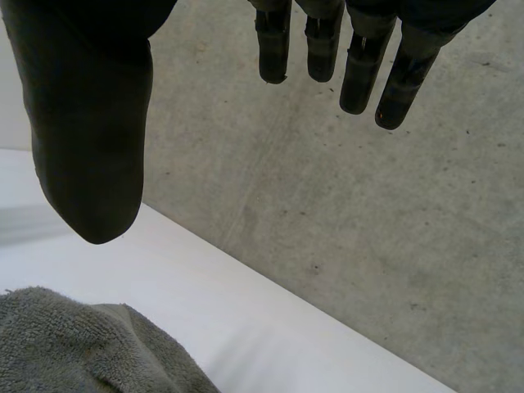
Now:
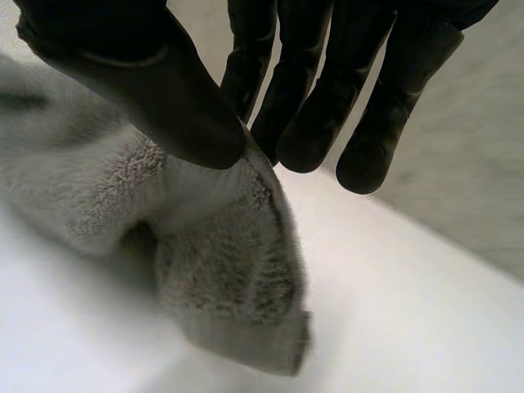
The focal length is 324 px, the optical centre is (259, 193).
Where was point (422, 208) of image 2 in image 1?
[329, 299]
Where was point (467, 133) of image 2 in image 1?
[361, 233]
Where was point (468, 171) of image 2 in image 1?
[364, 265]
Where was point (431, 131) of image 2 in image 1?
[331, 229]
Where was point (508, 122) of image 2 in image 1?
[390, 224]
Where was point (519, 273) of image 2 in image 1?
[412, 357]
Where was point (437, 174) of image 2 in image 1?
[340, 268]
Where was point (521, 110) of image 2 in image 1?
[398, 215]
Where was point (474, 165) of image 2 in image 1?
[368, 260]
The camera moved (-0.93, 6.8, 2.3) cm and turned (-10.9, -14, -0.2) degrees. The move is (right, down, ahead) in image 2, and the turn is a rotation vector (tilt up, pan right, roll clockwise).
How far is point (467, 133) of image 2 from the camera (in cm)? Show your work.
Same point in image 1: (361, 233)
Lens distortion: small
Corrected for the turn = (361, 233) rotated by (10.9, 14, 0.2) degrees = (457, 172)
Disparity in y = 172 − 133 = 39 px
Pixels from centre = 172 − 193 = -21 px
Depth = (focal length × move down − pixels from centre × move ahead) / disparity = (324 × 6.8 − (-21) × 2.3) / 39 = (2203.2 − (-48.3)) / 39 = 2251.5 / 39 = 57.7 cm
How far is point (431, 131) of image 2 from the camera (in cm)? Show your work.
Same point in image 1: (331, 229)
Lens distortion: small
Corrected for the turn = (331, 229) rotated by (10.9, 14, 0.2) degrees = (421, 168)
Disparity in y = 168 − 131 = 37 px
Pixels from centre = 168 − 193 = -25 px
Depth = (focal length × move down − pixels from centre × move ahead) / disparity = (324 × 6.8 − (-25) × 2.3) / 37 = (2203.2 − (-57.5)) / 37 = 2260.7 / 37 = 61.1 cm
